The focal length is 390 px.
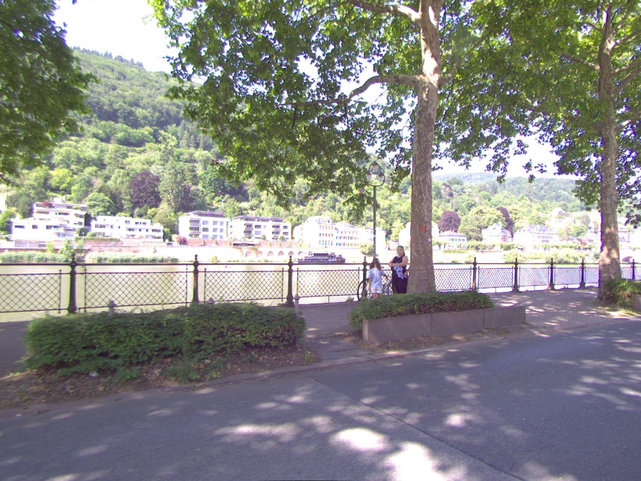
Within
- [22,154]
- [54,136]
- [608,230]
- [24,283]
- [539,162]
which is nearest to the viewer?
[24,283]

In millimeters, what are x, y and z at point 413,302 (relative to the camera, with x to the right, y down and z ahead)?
(1703, 1092, 7291)

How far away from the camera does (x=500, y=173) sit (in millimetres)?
18664

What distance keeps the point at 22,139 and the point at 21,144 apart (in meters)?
0.15

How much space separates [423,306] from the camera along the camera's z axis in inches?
294

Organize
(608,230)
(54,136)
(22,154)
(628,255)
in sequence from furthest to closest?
(628,255)
(608,230)
(22,154)
(54,136)

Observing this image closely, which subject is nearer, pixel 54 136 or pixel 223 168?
pixel 54 136

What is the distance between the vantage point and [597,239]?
13279 mm

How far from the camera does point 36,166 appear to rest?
1072 cm

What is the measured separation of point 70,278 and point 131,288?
3.83ft

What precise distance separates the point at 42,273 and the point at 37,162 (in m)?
4.64

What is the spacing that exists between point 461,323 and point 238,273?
5.25 meters

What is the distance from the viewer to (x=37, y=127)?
9673 mm

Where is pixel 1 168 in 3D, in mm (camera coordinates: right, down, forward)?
(-7932, -1709, 9599)

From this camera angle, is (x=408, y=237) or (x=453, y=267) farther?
(x=453, y=267)

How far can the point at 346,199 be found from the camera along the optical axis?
532 inches

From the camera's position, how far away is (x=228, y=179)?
1219cm

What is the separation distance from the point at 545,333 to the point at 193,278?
7661mm

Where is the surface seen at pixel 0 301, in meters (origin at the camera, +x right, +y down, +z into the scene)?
(-6.13, 1.13, 7.37)

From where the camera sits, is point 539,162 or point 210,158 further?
point 539,162

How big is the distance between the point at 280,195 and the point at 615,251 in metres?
11.7

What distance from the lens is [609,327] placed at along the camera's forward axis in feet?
28.8

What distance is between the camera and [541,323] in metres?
8.87
